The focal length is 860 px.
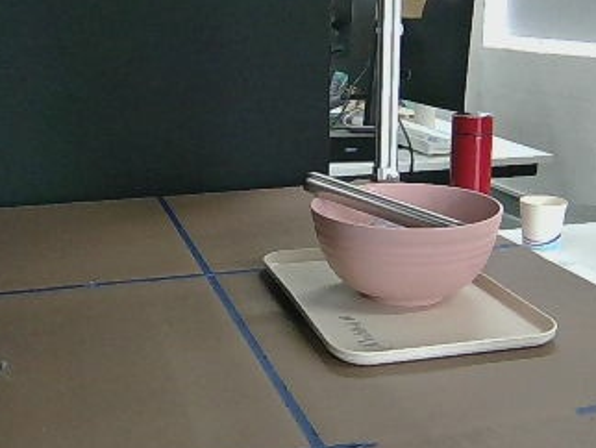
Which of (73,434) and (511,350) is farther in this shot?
(511,350)

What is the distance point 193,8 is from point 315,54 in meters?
0.223

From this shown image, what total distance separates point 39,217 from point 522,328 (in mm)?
722

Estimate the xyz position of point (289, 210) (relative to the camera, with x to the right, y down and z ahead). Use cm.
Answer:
(-1.3, -2.1, 126.8)

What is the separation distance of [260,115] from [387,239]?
0.650 m

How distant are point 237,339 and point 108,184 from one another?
624 mm

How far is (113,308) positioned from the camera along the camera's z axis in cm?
88.1

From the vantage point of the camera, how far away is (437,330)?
0.825m

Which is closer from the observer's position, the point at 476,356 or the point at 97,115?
the point at 476,356

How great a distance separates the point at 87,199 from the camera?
4.433ft

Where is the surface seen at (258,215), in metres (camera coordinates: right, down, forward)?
(-0.058, -0.012, 1.246)

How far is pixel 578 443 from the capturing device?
0.634 meters

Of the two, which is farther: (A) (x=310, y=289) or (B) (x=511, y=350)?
(A) (x=310, y=289)

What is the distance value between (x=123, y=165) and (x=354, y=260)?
626mm

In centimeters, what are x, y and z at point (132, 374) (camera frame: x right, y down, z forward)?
(-14.1, 12.8, 73.3)

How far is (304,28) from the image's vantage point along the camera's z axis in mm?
1410

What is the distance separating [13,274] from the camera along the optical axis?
3.228 ft

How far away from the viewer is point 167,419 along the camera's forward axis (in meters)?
0.659

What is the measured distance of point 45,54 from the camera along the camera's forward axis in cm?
128.0

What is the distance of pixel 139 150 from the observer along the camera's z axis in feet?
4.454

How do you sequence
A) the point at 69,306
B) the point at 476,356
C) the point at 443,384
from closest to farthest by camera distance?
1. the point at 443,384
2. the point at 476,356
3. the point at 69,306

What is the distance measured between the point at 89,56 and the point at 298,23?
34.9cm

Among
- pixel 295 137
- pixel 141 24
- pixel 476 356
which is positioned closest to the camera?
pixel 476 356
